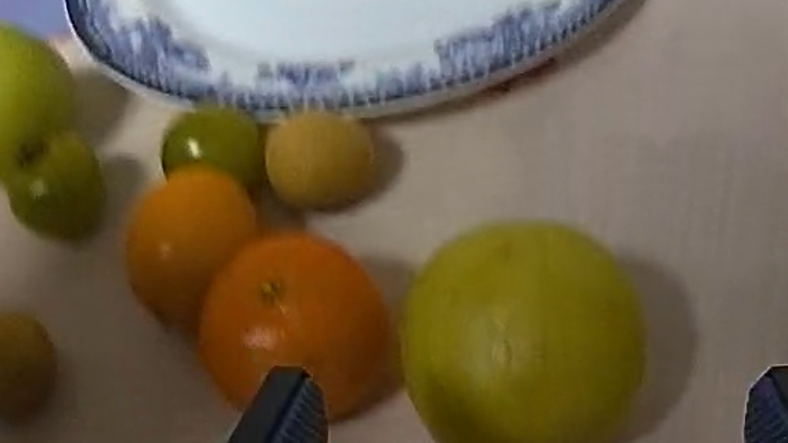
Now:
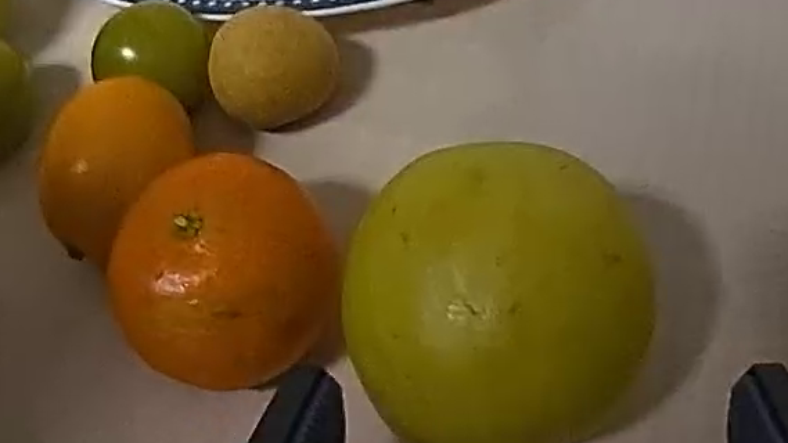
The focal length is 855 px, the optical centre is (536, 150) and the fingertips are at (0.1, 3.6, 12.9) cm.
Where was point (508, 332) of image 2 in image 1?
[537, 367]
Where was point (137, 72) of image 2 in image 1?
[206, 166]
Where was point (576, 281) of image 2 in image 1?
[588, 328]
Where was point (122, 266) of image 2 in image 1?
[214, 326]
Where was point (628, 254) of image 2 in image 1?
[625, 307]
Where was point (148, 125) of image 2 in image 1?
[222, 212]
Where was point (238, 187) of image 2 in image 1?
[309, 262]
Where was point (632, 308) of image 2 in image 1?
[629, 352]
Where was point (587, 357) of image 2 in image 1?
[595, 391]
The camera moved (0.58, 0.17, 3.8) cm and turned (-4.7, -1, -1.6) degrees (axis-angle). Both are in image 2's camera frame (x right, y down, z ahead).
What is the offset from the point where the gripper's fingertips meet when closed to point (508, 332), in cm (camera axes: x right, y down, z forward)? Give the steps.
In image 1: (537, 367)
Lens distortion: small
Corrected for the turn = (537, 367) rotated by (4.7, 1, 1.6) degrees = (547, 294)
Parallax in x = 547 - 508 = 39 px
Pixels from centre = 547 - 536 = 11 px
Depth = (focal length * move right - pixels from centre * move ahead) / parallax = (855 * 0.58 - 11 * 3.8) / 39 = (495.9 - 41.8) / 39 = 454.1 / 39 = 11.6 cm
Right of the camera = (x - centre x) * depth / focal length = (508 - 536) * 11.6 / 855 = -0.4 cm
Down from the camera = (y - centre y) * depth / focal length = (332 - 150) * 11.6 / 855 = 2.5 cm
Offset = (right, down, depth) - fingertips = (-0.4, 2.5, 11.6) - (0.1, 3.6, 12.9) = (-0.5, -1.1, -1.3) cm
Between the fingers? maybe
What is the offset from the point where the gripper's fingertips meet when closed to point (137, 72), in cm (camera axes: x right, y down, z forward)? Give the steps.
In image 1: (206, 166)
Lens distortion: too large to triangulate
Depth by eye: about 17.3 cm
Right of the camera: about -8.8 cm
Down from the camera: about -1.7 cm
Offset = (right, down, depth) - fingertips = (-8.8, -1.7, 17.3) - (0.1, 3.6, 12.9) = (-8.9, -5.3, 4.4) cm
Between the fingers? no
